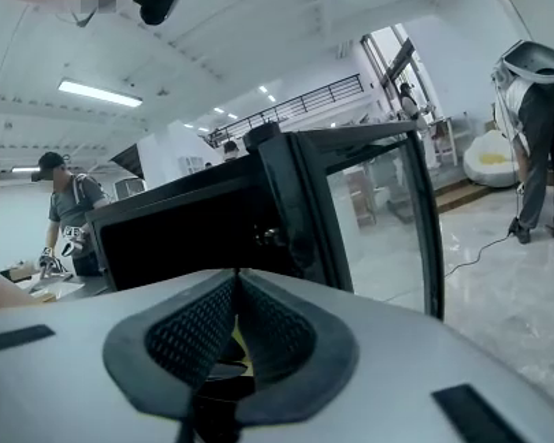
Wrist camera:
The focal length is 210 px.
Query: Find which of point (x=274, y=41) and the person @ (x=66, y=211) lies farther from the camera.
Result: Point (x=274, y=41).
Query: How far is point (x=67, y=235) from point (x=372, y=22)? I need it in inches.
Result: Around 169.5 inches.
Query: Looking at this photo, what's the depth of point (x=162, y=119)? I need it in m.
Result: Around 3.227 meters.
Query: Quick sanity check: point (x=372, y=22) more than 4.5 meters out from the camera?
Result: Nope.
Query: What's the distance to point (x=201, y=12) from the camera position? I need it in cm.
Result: Around 135.1 centimeters.
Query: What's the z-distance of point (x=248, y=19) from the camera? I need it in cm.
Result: Around 169.3 centimeters.
